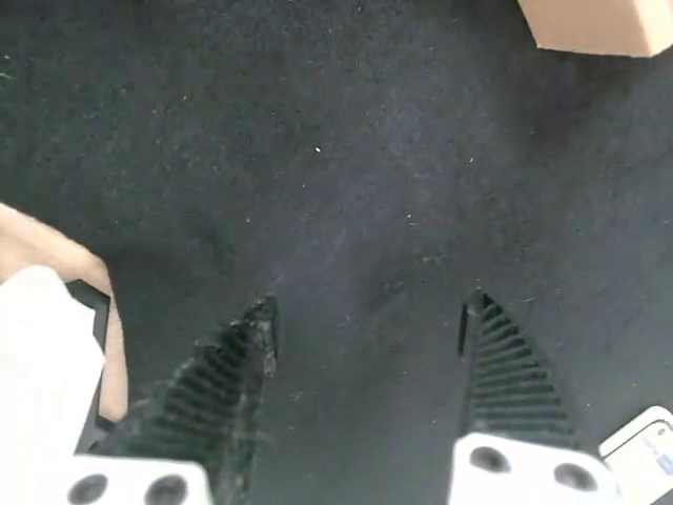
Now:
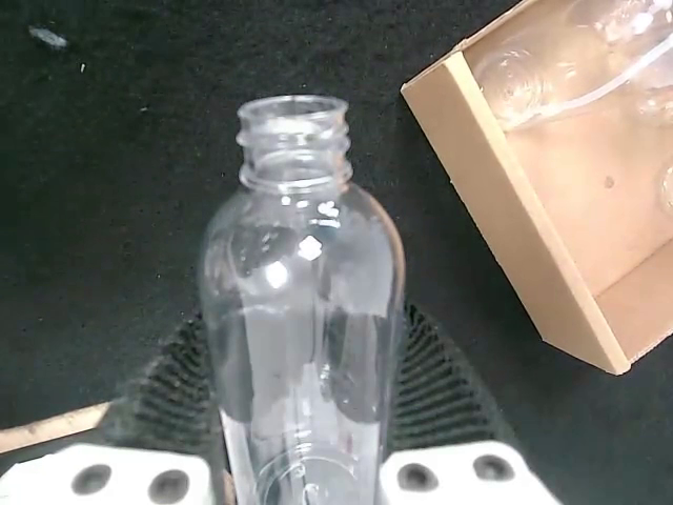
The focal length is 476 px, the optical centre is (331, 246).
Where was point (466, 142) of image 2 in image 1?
out of view
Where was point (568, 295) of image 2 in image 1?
out of view
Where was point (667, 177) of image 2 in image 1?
out of view
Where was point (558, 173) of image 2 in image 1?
out of view
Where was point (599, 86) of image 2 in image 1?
out of view
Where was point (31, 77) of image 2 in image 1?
out of view
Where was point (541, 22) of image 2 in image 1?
out of view
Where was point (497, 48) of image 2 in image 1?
out of view
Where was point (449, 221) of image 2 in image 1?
out of view
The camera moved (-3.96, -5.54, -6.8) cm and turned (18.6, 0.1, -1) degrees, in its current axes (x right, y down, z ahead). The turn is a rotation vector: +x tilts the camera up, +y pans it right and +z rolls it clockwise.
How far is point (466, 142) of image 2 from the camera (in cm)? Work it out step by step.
Match in image 1: out of view, so can't triangulate
Depth ≈ 19.6 cm
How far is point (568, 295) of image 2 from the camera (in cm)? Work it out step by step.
Match in image 1: out of view, so can't triangulate
Depth ≈ 20.3 cm
